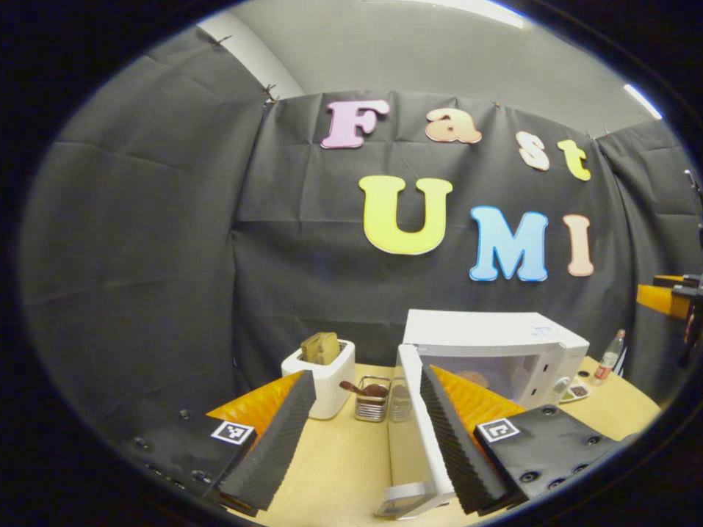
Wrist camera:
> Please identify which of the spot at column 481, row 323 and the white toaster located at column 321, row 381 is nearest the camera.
The white toaster located at column 321, row 381 is nearer the lens.
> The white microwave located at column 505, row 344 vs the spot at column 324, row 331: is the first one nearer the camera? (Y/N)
Y.
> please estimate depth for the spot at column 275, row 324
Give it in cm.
That's 82.7 centimetres.
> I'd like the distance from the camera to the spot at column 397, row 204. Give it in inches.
Somewhere near 33.2 inches.
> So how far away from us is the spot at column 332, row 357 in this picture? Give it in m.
Maybe 0.520 metres.
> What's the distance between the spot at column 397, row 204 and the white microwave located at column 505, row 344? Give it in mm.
The distance is about 659 millimetres.
